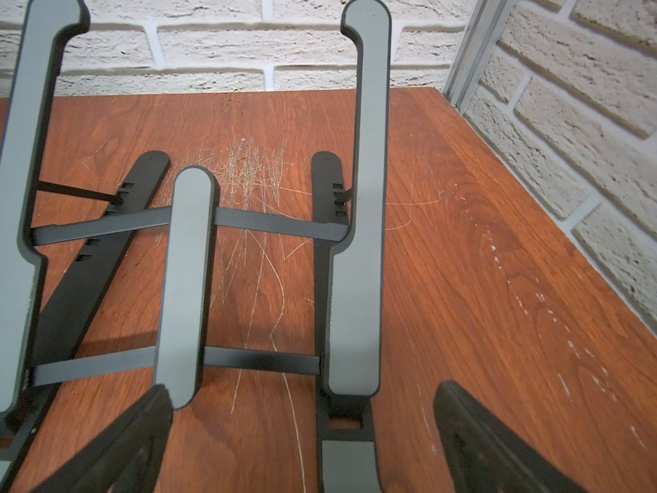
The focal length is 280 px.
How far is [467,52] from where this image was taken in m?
0.396

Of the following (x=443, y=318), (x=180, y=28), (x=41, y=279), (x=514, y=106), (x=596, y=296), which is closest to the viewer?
(x=41, y=279)

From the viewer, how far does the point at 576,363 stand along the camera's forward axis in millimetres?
196

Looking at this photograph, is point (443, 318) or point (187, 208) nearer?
point (187, 208)

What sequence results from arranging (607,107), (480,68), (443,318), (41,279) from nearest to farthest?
(41,279)
(443,318)
(607,107)
(480,68)

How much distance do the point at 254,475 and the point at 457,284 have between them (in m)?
0.178

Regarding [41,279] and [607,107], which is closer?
[41,279]

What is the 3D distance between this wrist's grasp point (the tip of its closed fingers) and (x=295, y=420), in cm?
7.0

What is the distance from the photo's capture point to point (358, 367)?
0.470 feet

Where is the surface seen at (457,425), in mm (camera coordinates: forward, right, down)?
(87, 38, 50)

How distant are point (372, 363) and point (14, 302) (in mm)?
182

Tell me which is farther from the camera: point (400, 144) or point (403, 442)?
point (400, 144)

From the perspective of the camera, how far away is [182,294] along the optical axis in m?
0.136

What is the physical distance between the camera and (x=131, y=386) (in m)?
0.151

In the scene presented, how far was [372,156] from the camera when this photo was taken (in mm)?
158

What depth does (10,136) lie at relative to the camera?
13.4 cm

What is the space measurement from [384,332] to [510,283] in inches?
4.46

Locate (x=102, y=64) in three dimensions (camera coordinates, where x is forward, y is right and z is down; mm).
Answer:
(330, -292, -219)

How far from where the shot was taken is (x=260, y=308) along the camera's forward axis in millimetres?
186

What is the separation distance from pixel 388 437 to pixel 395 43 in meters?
0.434

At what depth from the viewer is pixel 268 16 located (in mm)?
335

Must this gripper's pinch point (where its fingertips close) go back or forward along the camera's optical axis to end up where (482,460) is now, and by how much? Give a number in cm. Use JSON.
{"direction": "back", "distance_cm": 1.8}

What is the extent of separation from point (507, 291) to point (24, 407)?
31.3 cm

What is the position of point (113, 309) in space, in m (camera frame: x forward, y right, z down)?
(0.174, -0.144, 0.039)

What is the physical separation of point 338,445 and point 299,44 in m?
0.414

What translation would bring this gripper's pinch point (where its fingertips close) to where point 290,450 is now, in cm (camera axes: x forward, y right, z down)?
(4.9, -1.3, 5.0)

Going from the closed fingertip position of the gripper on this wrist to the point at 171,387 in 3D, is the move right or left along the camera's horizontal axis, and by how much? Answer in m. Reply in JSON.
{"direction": "left", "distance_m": 0.070}
